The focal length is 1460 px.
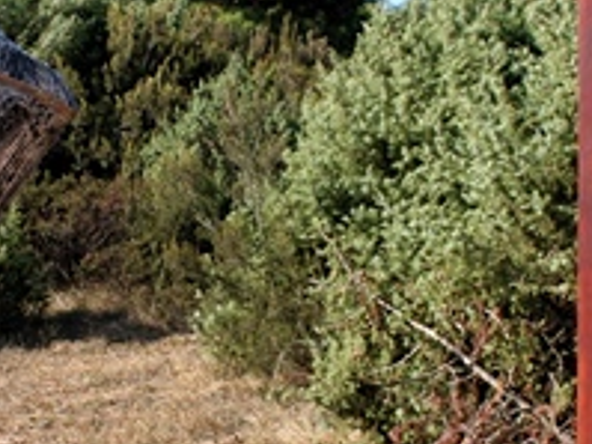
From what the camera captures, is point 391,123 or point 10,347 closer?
point 391,123

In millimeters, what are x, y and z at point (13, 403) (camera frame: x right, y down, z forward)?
(-1527, 982, 7797)

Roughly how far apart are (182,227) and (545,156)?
5.64 metres

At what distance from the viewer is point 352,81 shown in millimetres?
6449

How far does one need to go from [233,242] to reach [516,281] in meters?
4.03

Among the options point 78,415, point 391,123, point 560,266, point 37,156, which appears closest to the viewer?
point 37,156

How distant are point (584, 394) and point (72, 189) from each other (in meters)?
8.40

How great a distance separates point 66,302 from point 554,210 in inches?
243

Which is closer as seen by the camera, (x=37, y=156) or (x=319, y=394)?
(x=37, y=156)

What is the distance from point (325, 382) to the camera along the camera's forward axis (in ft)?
18.4

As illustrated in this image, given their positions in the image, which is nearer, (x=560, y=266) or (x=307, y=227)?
(x=560, y=266)

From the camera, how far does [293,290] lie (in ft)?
23.9

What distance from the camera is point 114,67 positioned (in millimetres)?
13452

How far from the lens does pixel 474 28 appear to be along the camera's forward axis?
19.7 feet

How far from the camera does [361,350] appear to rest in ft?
18.2

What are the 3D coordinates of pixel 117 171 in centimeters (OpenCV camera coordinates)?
(-152, -43, 1229)

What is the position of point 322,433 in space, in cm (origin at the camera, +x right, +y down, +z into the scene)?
(11, 89, 621)

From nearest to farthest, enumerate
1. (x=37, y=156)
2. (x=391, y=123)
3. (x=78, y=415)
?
(x=37, y=156), (x=391, y=123), (x=78, y=415)

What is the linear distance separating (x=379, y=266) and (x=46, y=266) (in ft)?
17.9

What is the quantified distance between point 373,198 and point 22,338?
423cm

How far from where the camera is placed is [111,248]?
10878 mm

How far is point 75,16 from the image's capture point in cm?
1467

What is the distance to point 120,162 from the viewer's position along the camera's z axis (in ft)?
40.2
